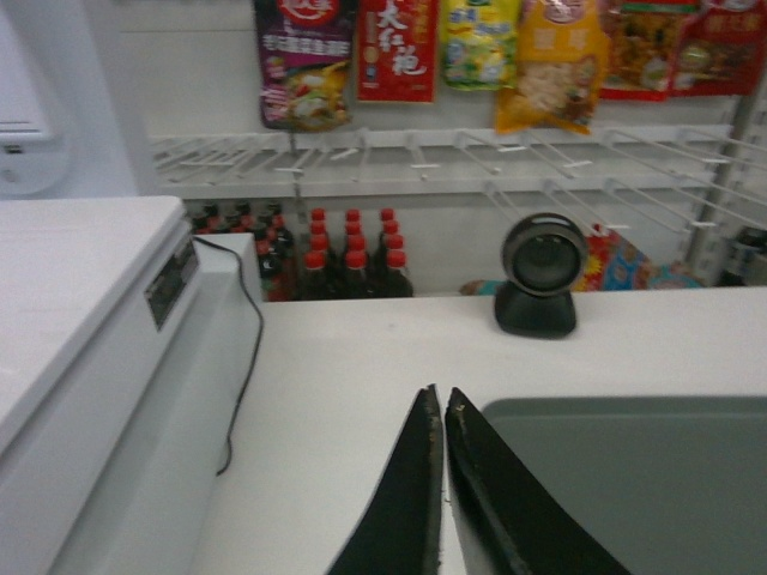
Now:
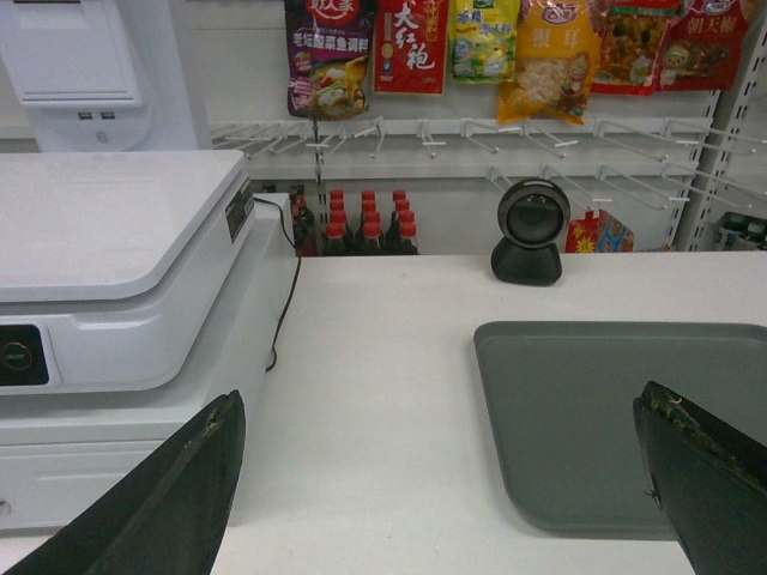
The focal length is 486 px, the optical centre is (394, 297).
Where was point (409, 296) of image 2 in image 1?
[397, 356]
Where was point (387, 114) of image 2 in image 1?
[372, 124]
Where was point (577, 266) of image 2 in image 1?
[594, 311]
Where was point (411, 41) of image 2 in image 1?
[398, 43]
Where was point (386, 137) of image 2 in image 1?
[371, 150]
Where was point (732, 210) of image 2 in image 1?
[750, 225]
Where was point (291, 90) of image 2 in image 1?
[264, 99]
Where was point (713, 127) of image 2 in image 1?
[732, 136]
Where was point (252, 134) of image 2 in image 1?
[222, 150]
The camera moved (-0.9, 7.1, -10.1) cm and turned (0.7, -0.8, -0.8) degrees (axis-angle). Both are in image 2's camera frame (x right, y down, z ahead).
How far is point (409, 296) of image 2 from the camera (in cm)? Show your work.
Same point in image 1: (397, 356)
Lens distortion: small
With the camera's turn undone = (397, 356) rotated by (-0.7, 0.8, 0.8) degrees = (403, 362)
Disparity in y = 362 - 296 = 66 px
Pixels from centre = 362 - 297 = 65 px
Depth = (focal length · move down - pixels from centre · move ahead) / disparity = (486 · 7.1 - 65 · (-10.1)) / 66 = (3450.6 - (-656.5)) / 66 = 4107.1 / 66 = 62.2 cm
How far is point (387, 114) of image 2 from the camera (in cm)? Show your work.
Same point in image 1: (372, 124)
Lens distortion: small
With the camera's turn undone = (372, 124) rotated by (-0.7, 0.8, 0.8) degrees = (381, 131)
Disparity in y = 131 - 114 = 17 px
Pixels from centre = 131 - 297 = -166 px
Depth = (focal length · move down - pixels from centre · move ahead) / disparity = (486 · 7.1 - (-166) · (-10.1)) / 17 = (3450.6 - 1676.6) / 17 = 1774 / 17 = 104.4 cm
